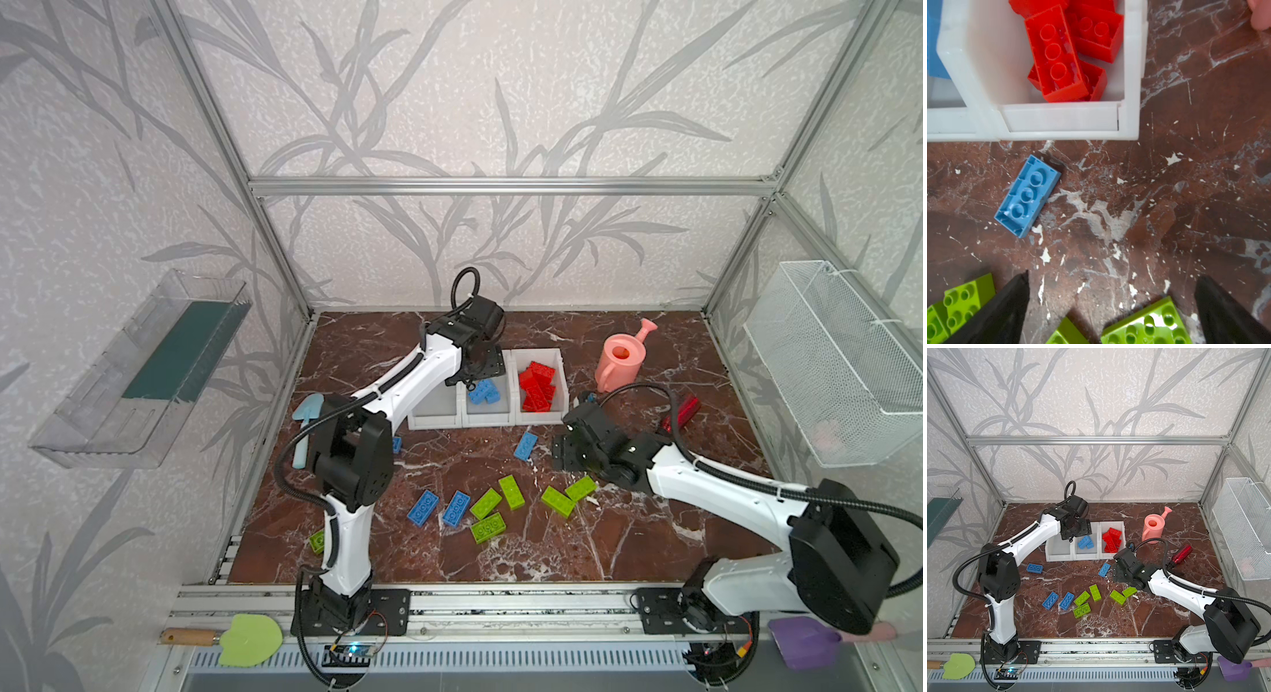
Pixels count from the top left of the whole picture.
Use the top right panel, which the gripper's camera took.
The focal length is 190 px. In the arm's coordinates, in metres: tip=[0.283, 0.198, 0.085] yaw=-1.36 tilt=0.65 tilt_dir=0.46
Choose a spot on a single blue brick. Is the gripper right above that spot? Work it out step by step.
Single blue brick: pixel (1027, 197)
Spot straight below the gripper: (1124, 250)
Offset right in the picture ≈ -0.089 m
Offset up in the picture ≈ 0.044 m
Picture right, in the arm's axes = (cos(yaw), sin(yaw)) = (cos(-1.36), sin(-1.36)) = (0.209, -0.978)
Picture up, in the arm's axes = (-sin(yaw), cos(yaw)) = (0.978, 0.209)
Move = offset right × picture right + offset up × picture up = -0.089 × (0.209, -0.978) + 0.044 × (0.978, 0.209) = (0.024, 0.096) m
Target = tip + move = (0.283, 0.198) + (0.024, 0.096) = (0.307, 0.294) m
Distance to move = √(0.024² + 0.096²) = 0.099 m
Lined up (within 0.02 m)? 0.099 ≥ 0.02, so no
